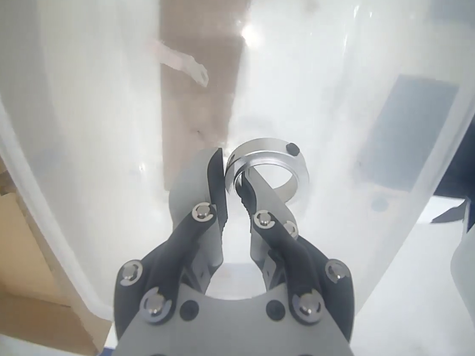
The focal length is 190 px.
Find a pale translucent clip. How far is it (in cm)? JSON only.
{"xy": [181, 64], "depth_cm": 16.0}
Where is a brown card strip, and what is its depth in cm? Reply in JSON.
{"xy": [202, 28], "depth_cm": 14.7}
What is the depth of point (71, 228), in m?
0.244
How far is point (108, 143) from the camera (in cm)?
19.9
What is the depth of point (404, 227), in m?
0.217
